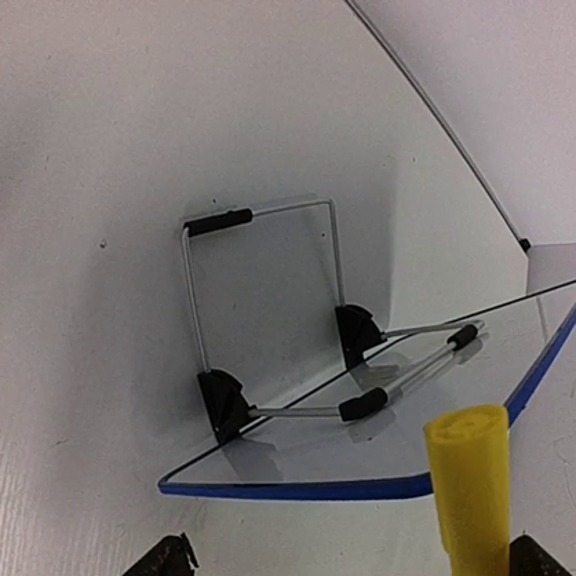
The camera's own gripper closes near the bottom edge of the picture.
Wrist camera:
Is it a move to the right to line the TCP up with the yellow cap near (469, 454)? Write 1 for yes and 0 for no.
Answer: 1
